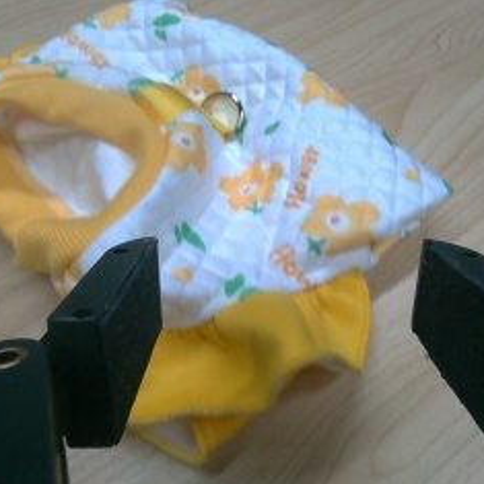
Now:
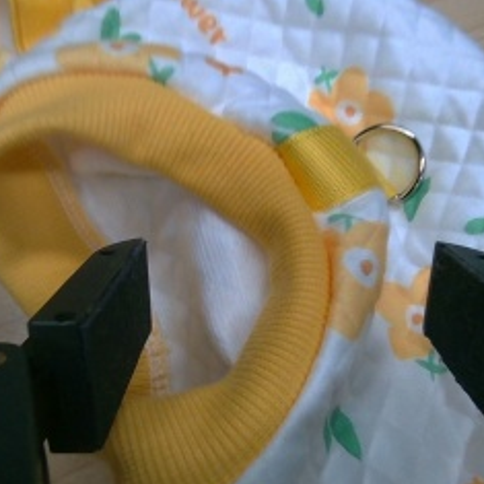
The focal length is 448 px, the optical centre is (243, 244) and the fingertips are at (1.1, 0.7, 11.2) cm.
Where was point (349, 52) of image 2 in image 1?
[186, 57]
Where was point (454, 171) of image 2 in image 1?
[258, 107]
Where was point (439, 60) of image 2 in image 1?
[237, 48]
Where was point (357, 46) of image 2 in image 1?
[190, 52]
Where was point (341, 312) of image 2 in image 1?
[170, 159]
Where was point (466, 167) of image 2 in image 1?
[264, 103]
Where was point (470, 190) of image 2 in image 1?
[267, 113]
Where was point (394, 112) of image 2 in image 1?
[219, 84]
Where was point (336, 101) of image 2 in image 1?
[187, 88]
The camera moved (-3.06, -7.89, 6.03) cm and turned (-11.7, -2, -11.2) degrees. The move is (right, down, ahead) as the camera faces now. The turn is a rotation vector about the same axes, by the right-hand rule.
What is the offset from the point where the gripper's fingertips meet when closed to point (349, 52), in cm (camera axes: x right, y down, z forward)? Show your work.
In image 1: (186, 57)
Lens distortion: small
Corrected for the turn = (186, 57) rotated by (11.7, 2, 11.2) degrees = (247, -68)
Parallax in y = -68 - 52 = -120 px
Pixels from centre = -68 - 244 = -312 px
Depth = (focal length * move down - pixels from centre * move ahead) / parallax = (448 * (-7.89) - (-312) * 6.03) / (-120) = (-3534.72 - (-1881.36)) / (-120) = -1653.36 / (-120) = 13.8 cm
Right of the camera = (x - centre x) * depth / focal length = (349 - 243) * 13.8 / 448 = 3.3 cm
Down from the camera = (y - centre y) * depth / focal length = (52 - 244) * 13.8 / 448 = -5.9 cm
Offset = (right, down, depth) - fingertips = (3.3, -5.9, 13.8) - (1.1, 0.7, 11.2) = (2.2, -6.6, 2.6) cm
Is that point where the fingertips would close? no
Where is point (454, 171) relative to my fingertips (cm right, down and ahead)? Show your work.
In image 1: (258, 107)
Lens distortion: small
Corrected for the turn = (258, 107) rotated by (11.7, 2, 11.2) degrees = (314, 7)
Parallax in y = 7 - 171 = -164 px
Pixels from centre = 7 - 244 = -237 px
Depth = (focal length * move down - pixels from centre * move ahead) / parallax = (448 * (-7.89) - (-237) * 6.03) / (-164) = (-3534.72 - (-1429.11)) / (-164) = -2105.61 / (-164) = 12.8 cm
Right of the camera = (x - centre x) * depth / focal length = (454 - 243) * 12.8 / 448 = 6.0 cm
Down from the camera = (y - centre y) * depth / focal length = (171 - 244) * 12.8 / 448 = -2.1 cm
Offset = (right, down, depth) - fingertips = (6.0, -2.1, 12.8) - (1.1, 0.7, 11.2) = (4.9, -2.8, 1.6) cm
Is that point where the fingertips would close? no
